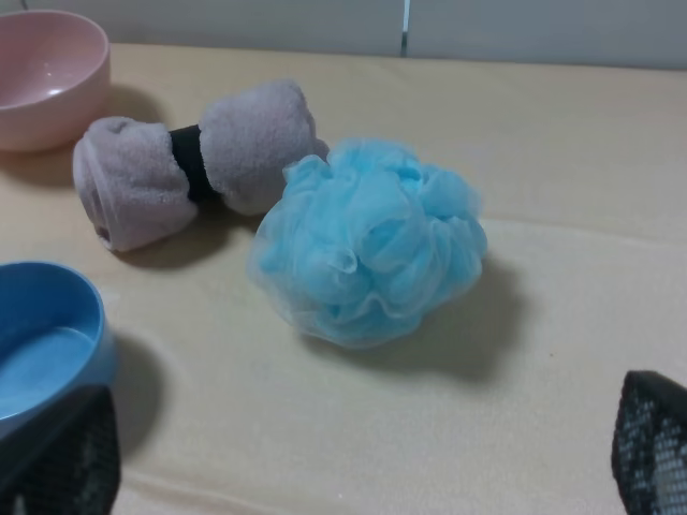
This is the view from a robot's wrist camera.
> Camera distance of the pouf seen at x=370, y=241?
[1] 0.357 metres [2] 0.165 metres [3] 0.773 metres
1
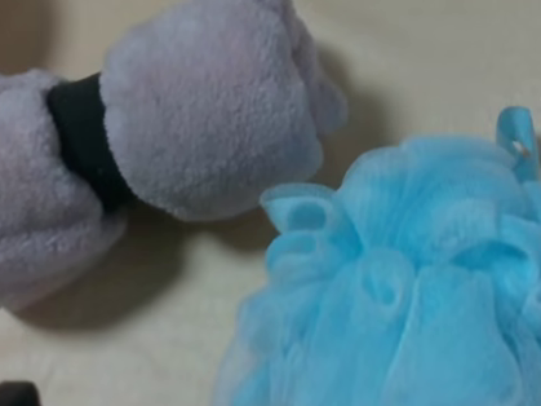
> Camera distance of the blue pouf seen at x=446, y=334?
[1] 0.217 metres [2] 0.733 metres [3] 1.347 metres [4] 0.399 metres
1
